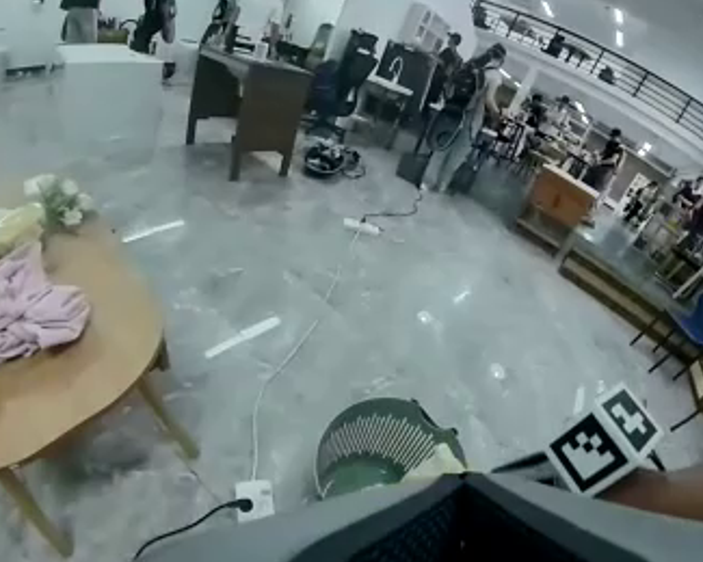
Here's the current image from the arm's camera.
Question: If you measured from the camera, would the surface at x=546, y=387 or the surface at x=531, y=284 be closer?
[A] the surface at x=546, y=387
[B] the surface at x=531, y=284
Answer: A

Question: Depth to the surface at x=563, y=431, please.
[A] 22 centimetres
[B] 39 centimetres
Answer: A

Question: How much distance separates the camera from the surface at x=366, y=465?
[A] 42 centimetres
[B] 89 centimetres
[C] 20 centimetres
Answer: B

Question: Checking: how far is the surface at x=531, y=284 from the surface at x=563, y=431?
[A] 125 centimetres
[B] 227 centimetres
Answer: B

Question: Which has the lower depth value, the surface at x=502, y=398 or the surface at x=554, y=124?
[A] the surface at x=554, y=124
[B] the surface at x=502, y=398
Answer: B

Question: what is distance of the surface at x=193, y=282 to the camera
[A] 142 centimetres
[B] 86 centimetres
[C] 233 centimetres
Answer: A

